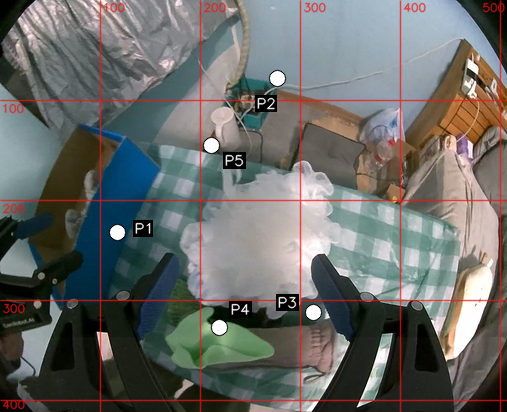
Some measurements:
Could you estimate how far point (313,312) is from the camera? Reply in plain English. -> From where the picture was taken, point (313,312) is about 9.3 inches away.
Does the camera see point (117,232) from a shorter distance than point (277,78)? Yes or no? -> Yes
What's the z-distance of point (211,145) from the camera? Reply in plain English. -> Relative to the camera, point (211,145) sits at a depth of 45.5 inches.
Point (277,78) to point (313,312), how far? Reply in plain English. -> The segment joining point (277,78) and point (313,312) has a length of 50.9 inches.
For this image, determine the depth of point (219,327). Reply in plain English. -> From the lens, point (219,327) is about 7.0 inches away.
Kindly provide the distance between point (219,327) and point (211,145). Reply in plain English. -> The vector from point (219,327) to point (211,145) has a length of 43.8 inches.
